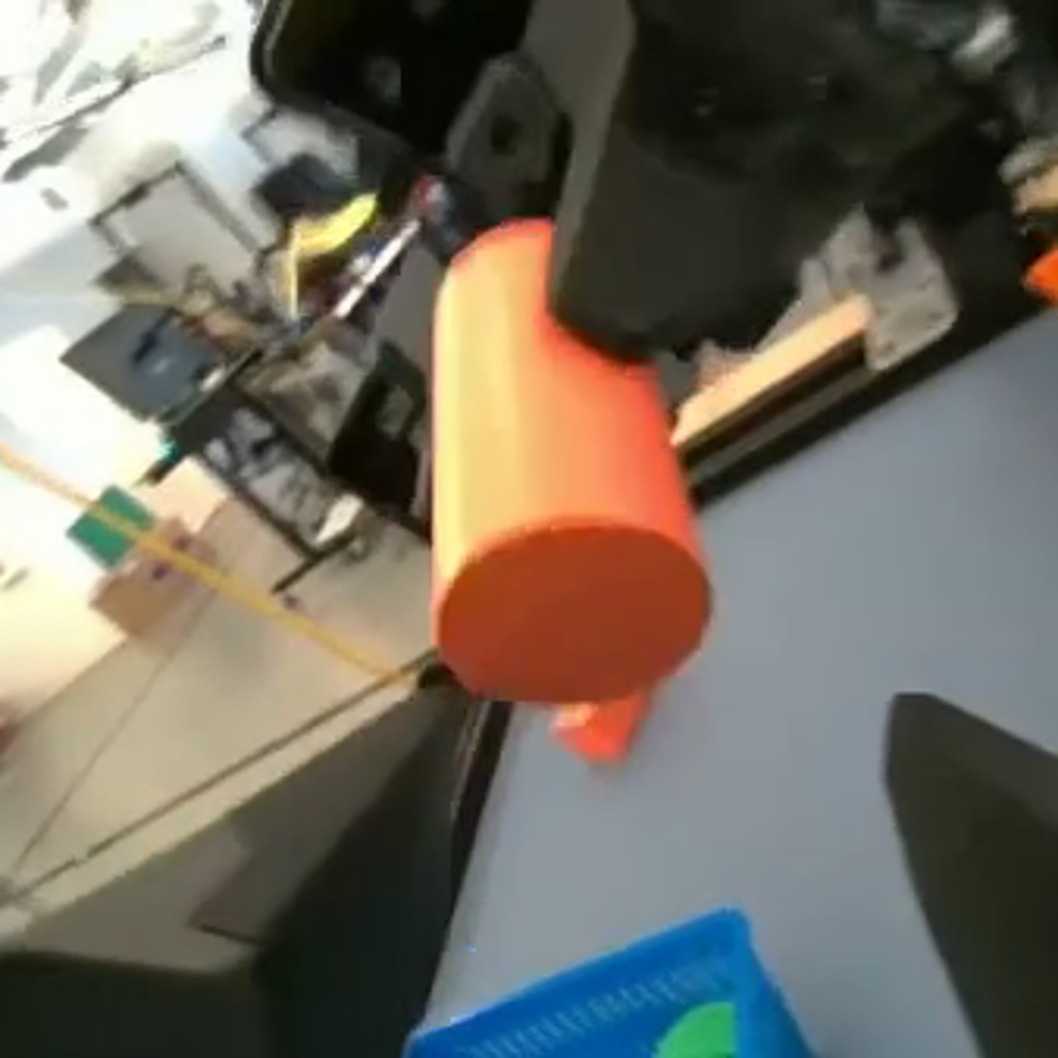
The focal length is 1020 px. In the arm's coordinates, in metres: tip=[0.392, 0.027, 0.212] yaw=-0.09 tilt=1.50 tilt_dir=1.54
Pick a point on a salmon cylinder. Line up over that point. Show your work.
Salmon cylinder: at (571, 596)
Spot straight below the gripper: (678, 750)
Error right in the picture ~ 0.002 m
Error up in the picture ~ 0.005 m
Picture right, in the arm's axes = (cos(yaw), sin(yaw)) = (cos(-0.09), sin(-0.09)) = (0.996, -0.090)
Picture up, in the arm's axes = (-sin(yaw), cos(yaw)) = (0.090, 0.996)
Move = error right * picture right + error up * picture up = 0.002 * (0.996, -0.090) + 0.005 * (0.090, 0.996) = (0.002, 0.005) m
Target = tip + move = (0.392, 0.027) + (0.002, 0.005) = (0.394, 0.032) m
Distance to move = sqrt(0.002**2 + 0.005**2) = 0.005 m
Lined up before moving (within 0.02 m)? 0.005 < 0.02, so yes
